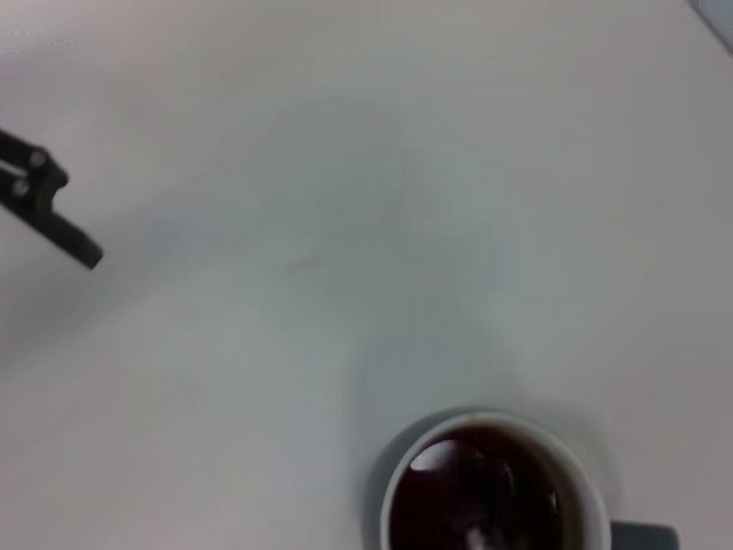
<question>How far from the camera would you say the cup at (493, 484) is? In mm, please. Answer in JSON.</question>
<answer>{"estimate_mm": 317}</answer>
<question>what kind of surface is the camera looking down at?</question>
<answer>plain pale grey tabletop</answer>
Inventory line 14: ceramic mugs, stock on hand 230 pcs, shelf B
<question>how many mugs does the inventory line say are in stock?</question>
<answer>230 pcs</answer>
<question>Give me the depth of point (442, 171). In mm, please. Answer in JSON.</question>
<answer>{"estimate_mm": 378}</answer>
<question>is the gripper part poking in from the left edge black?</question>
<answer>Yes, it's black.</answer>
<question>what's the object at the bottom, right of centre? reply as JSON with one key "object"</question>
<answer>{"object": "cup of dark liquid"}</answer>
